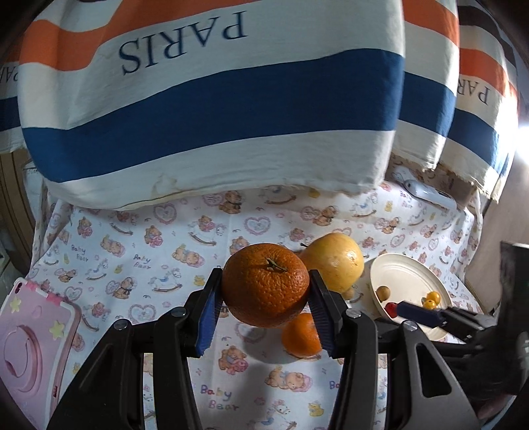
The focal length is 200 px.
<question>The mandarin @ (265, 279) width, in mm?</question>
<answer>46</answer>
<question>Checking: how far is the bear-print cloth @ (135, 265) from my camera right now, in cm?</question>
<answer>25.0</answer>
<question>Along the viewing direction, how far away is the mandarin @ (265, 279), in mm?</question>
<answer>95</answer>
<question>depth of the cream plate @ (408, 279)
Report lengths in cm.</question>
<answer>29.8</answer>
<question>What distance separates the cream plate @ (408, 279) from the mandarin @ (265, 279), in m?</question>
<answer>0.350</answer>
